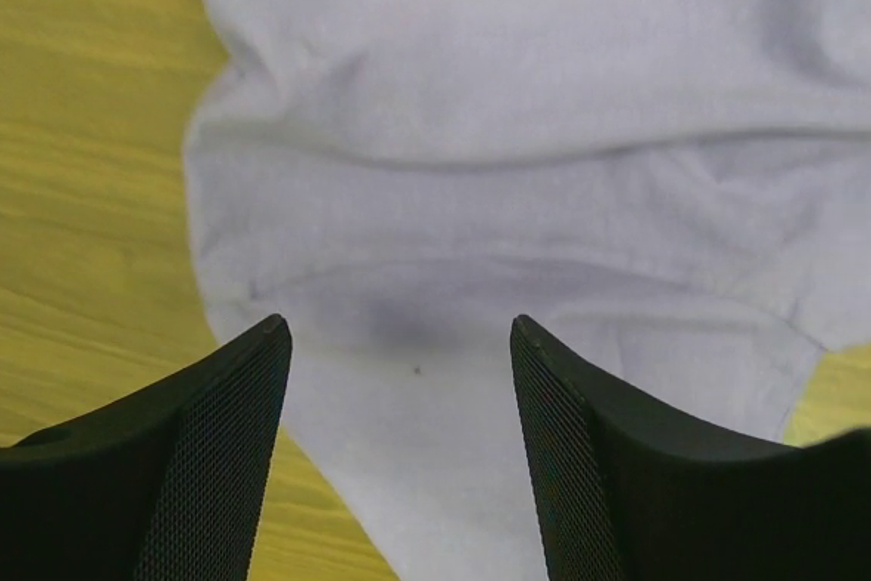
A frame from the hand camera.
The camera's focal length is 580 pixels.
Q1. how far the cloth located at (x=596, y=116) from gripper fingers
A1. 0.11 metres

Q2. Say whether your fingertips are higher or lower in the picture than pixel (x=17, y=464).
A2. higher

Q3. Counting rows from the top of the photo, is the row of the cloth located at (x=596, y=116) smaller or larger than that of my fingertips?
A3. smaller

